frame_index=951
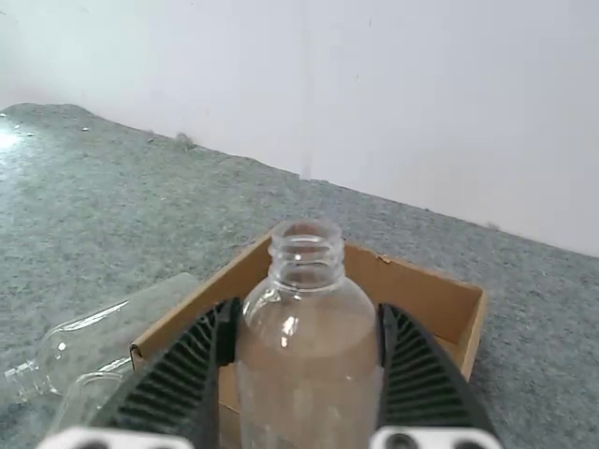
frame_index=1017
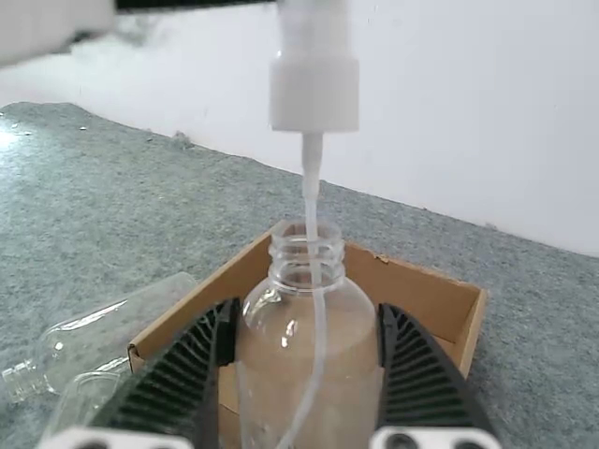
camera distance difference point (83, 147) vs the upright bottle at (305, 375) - 44.2cm
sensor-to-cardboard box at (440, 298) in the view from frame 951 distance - 29.5cm
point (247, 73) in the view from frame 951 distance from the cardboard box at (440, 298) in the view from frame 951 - 35.9cm
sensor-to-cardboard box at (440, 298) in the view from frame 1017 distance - 29.5cm
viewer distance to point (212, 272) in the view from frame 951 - 35.3cm
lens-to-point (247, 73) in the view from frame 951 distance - 51.0cm
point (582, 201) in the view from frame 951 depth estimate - 41.2cm
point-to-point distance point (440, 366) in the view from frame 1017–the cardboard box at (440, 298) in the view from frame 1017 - 21.1cm
